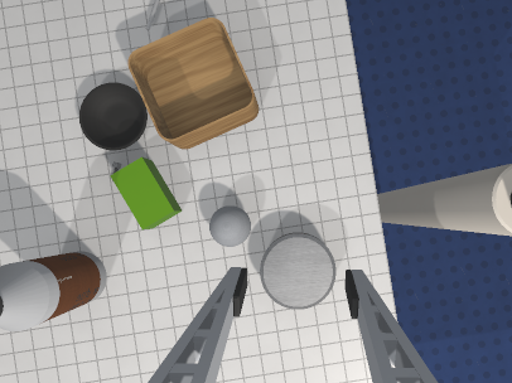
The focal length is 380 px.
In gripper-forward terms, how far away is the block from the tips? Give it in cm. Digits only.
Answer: 28.7
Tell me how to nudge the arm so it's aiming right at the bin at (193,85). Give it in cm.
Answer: left by 12.6, up by 6.2
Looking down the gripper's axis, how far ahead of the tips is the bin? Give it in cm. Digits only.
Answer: 35.8
